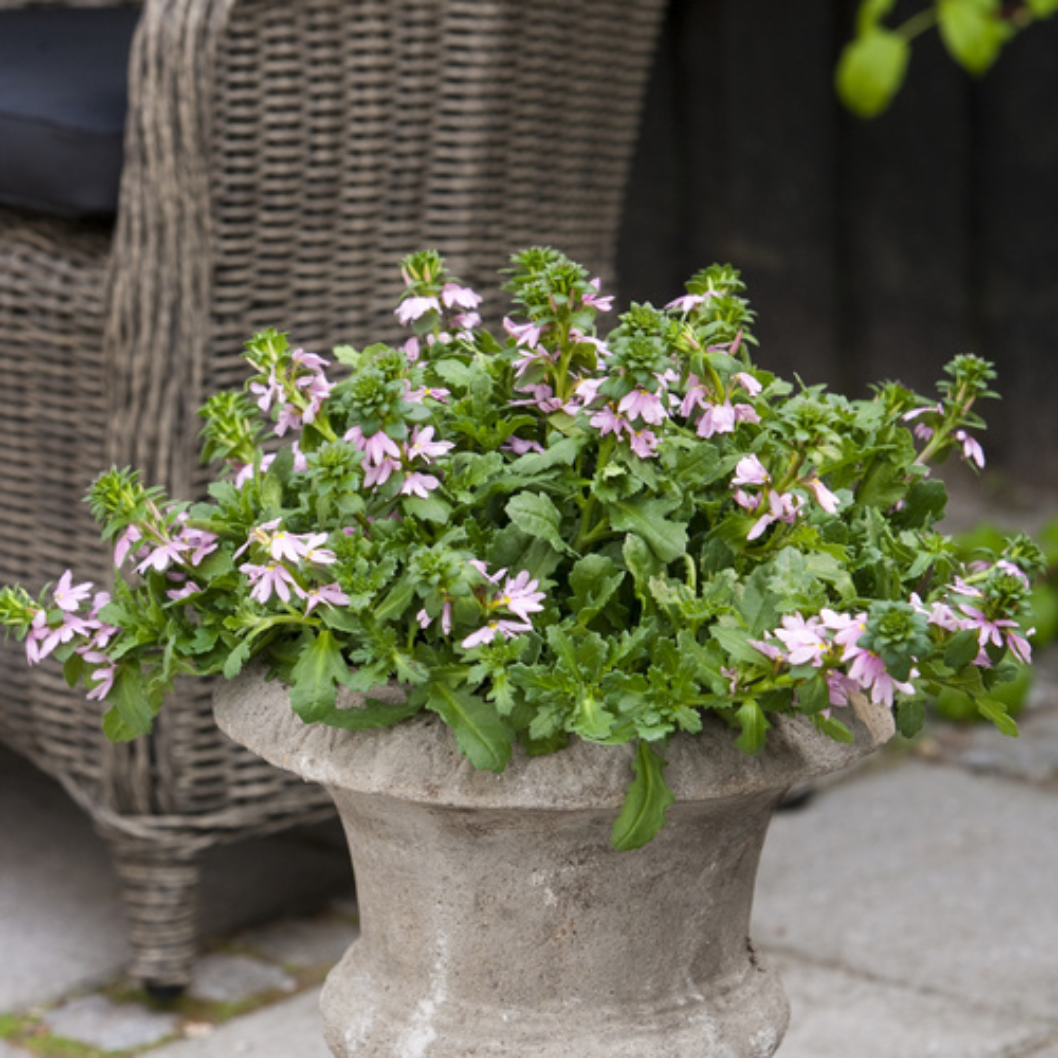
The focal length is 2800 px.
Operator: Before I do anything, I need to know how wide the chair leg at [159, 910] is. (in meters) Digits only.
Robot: 0.05
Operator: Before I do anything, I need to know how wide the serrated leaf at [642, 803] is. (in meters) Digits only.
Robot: 0.02
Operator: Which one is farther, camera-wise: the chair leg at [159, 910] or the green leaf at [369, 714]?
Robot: chair leg
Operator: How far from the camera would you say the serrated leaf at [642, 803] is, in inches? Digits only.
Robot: 53
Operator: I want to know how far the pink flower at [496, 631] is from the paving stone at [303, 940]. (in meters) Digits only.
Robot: 0.91
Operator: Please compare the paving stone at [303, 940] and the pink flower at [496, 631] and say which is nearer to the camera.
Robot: pink flower
